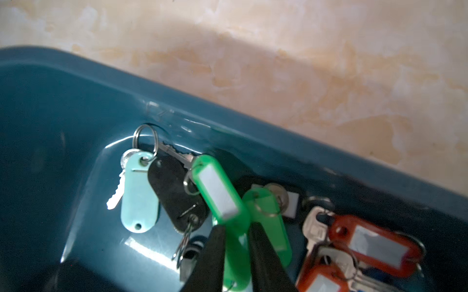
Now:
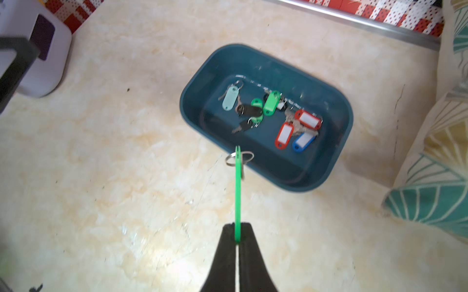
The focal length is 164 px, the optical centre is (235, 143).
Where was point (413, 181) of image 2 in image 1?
out of view
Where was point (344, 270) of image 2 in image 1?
out of view
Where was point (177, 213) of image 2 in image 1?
out of view
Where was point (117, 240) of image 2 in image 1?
out of view
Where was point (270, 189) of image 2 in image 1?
out of view
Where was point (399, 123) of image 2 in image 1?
out of view
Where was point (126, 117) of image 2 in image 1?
out of view
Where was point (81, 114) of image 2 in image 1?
out of view
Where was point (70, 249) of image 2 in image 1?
out of view
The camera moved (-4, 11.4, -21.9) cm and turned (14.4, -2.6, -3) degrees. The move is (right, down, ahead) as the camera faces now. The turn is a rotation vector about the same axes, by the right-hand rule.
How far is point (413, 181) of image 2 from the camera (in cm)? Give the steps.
In image 1: out of view, so can't triangulate
Depth by eye ≈ 17.7 cm
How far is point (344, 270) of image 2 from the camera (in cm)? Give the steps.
In image 1: out of view, so can't triangulate
Depth by eye ≈ 23.4 cm
